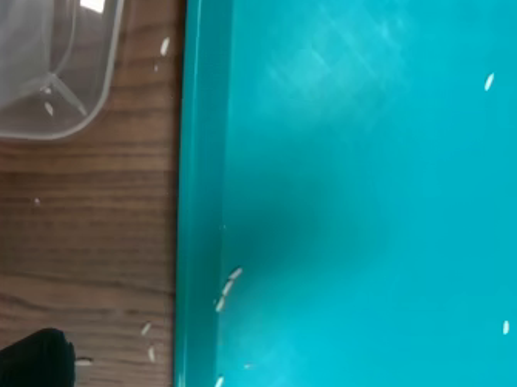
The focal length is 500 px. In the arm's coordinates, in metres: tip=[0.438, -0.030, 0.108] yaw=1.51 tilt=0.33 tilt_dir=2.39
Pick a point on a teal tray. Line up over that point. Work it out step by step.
Teal tray: at (494, 116)
Spot straight below the gripper: (253, 209)
Error right in the image ~ 0.104 m
Error up in the image ~ 0.037 m
Image right, in the arm's axes = (cos(yaw), sin(yaw)) = (cos(1.51), sin(1.51)) = (0.061, 0.998)
Image up, in the arm's axes = (-sin(yaw), cos(yaw)) = (-0.998, 0.061)
Move = error right * image right + error up * image up = 0.104 * (0.061, 0.998) + 0.037 * (-0.998, 0.061) = (-0.031, 0.106) m
Goal = tip + move = (0.438, -0.030) + (-0.031, 0.106) = (0.407, 0.076) m
Distance to move = sqrt((-0.031)**2 + 0.106**2) = 0.110 m
Lined up before the move (within 0.02 m)? 0.110 >= 0.02, so no
